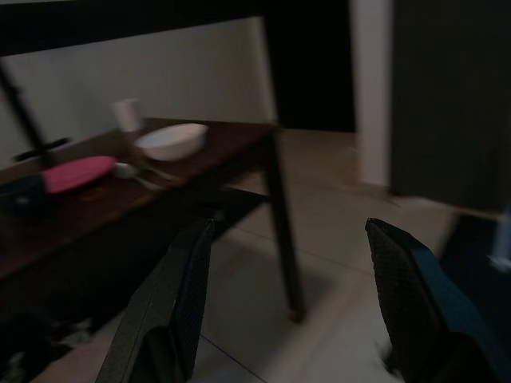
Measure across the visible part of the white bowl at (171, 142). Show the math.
True span ≈ 14.0 cm
Opposite edges: (144, 152), (205, 132)
Span in pixels = √((205 - 144)² + (152 - 132)²) = 64 px
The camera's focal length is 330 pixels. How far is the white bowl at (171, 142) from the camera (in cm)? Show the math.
Distance from the camera = focal length · true span / span in pixels = 330 · 14.0 / 64 = 72.2 cm
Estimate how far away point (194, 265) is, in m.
0.084
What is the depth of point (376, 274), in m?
0.106
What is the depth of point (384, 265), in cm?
9.5
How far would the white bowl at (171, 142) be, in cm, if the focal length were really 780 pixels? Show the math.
Distance from the camera = focal length · true span / span in pixels = 780 · 14.0 / 64 = 170.6 cm
